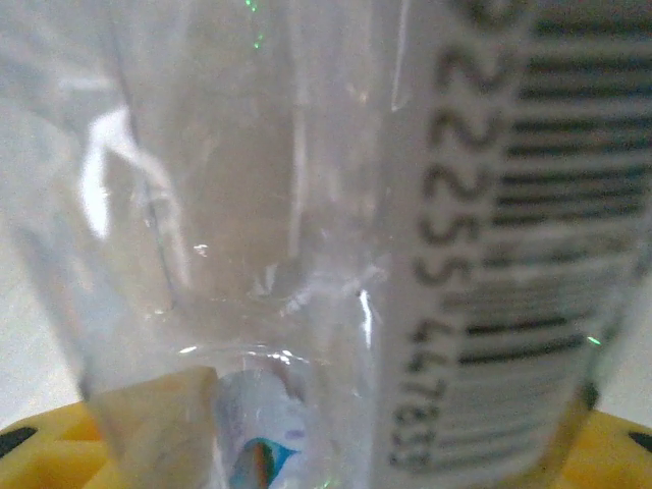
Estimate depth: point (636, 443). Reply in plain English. 0.061 m or so.
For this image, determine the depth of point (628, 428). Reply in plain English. 0.065 m.
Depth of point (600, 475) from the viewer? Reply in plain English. 0.059 m.
